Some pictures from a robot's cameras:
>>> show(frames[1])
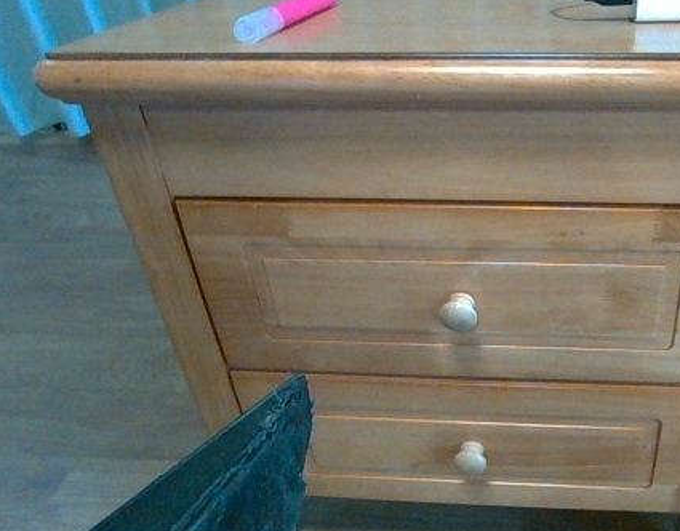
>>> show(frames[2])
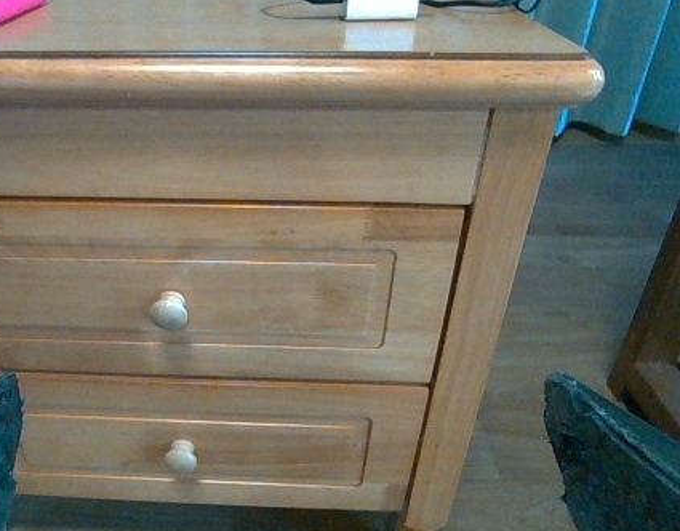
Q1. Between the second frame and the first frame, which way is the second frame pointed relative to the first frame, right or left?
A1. right

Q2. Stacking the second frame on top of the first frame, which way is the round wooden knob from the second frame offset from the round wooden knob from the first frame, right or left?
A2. left

